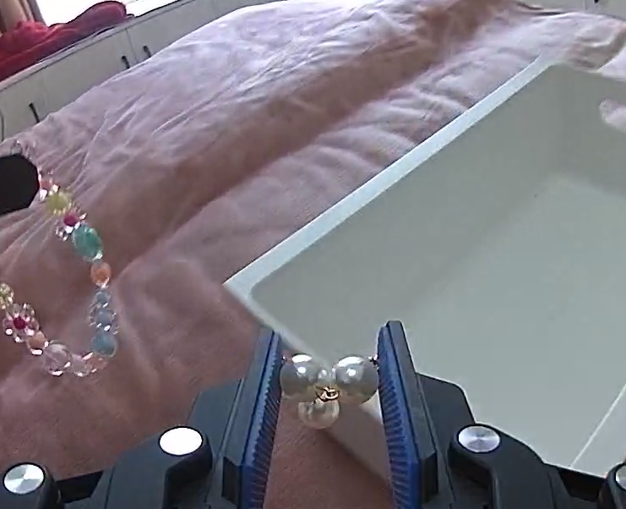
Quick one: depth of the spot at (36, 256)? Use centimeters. In camera coordinates, the spot at (36, 256) has a depth of 44.0 centimeters.
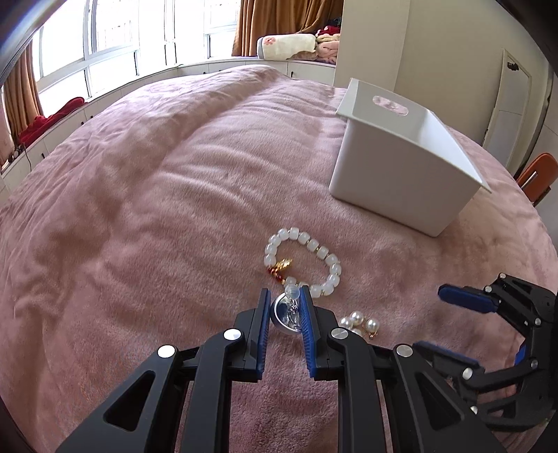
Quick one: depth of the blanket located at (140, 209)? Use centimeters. In camera coordinates, the blanket located at (140, 209) has a depth of 18.3 centimeters.
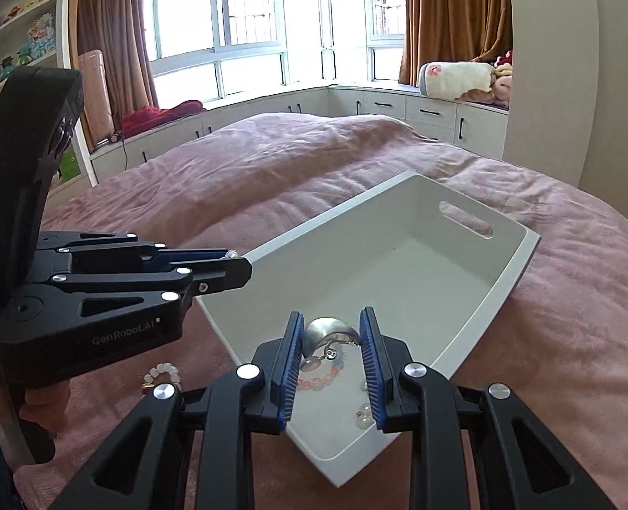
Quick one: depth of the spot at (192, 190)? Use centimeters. In camera coordinates, the spot at (192, 190) has a depth of 49.0 centimeters.
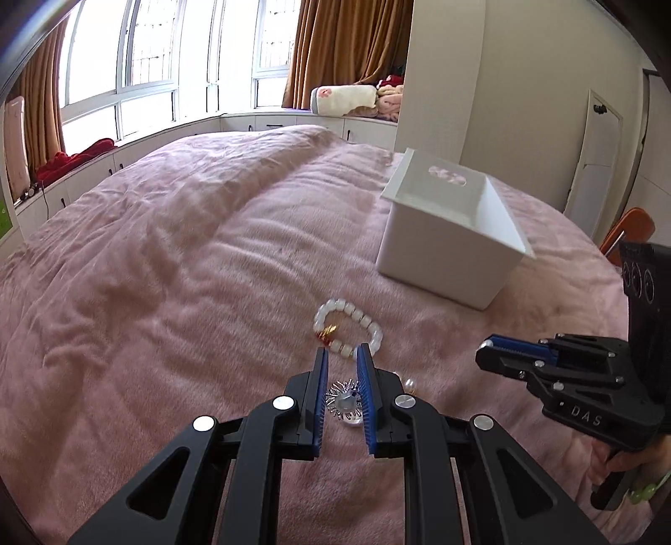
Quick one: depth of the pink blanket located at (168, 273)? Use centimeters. In camera coordinates, the pink blanket located at (168, 273) has a depth of 24.5 centimeters.
